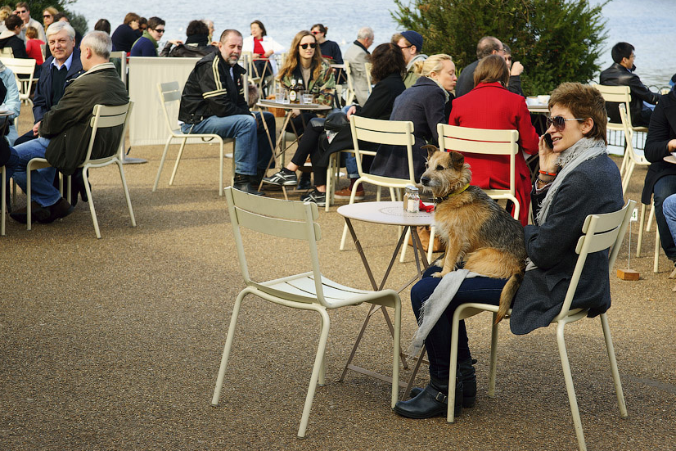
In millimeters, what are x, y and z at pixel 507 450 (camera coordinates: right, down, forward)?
(658, 872, 3051)

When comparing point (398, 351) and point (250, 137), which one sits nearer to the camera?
point (398, 351)

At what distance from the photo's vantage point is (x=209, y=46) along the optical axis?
11.4m

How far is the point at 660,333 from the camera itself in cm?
442

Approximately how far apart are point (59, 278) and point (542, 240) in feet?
11.1

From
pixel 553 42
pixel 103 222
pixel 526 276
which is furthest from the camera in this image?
pixel 553 42

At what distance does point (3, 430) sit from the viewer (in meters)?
3.12

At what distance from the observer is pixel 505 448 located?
10.1 feet

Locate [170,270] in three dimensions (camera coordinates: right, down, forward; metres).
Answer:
(-1.16, 0.31, 5.43)

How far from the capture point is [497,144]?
206 inches

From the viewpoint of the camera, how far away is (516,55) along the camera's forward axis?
10502mm

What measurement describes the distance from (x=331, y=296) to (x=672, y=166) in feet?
11.0

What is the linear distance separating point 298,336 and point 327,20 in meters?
50.2

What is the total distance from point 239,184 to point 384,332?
3.73 m

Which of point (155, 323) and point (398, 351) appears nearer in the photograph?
point (398, 351)

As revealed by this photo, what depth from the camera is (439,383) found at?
3.32 meters

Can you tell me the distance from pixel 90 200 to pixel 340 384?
3.19m

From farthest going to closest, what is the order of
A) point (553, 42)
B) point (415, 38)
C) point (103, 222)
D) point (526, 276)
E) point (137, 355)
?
point (553, 42) > point (415, 38) > point (103, 222) > point (137, 355) > point (526, 276)

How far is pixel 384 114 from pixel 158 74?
400cm

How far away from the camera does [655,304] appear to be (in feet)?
16.2

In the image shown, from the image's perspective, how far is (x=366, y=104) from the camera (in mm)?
6945

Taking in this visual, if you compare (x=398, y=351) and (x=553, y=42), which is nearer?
(x=398, y=351)

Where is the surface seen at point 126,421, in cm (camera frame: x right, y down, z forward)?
(-87, 80, 322)
